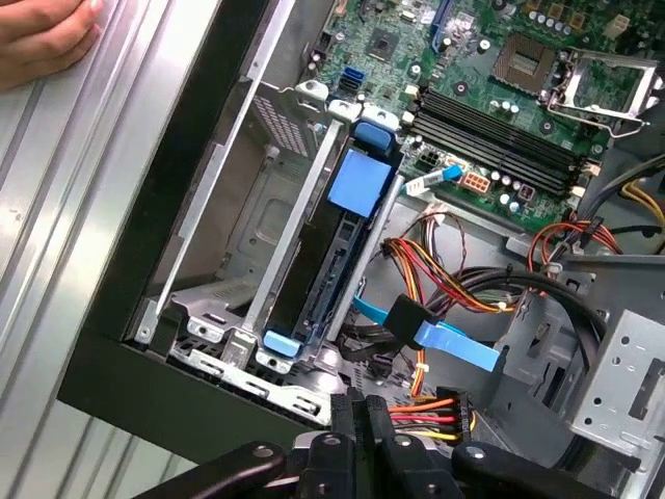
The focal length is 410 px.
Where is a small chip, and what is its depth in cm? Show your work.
Location: (381, 46)
Edge pixels: (377, 58), (387, 31)
Apparent size = √((387 − 377)² + (58 − 31)²) = 29 px
True size ≈ 2.3 cm
Depth = focal length × true size ÷ apparent size = 410 × 2.3 ÷ 29 = 32.5 cm
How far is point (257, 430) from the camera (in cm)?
17.9
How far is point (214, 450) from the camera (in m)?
0.180
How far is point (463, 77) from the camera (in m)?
0.329
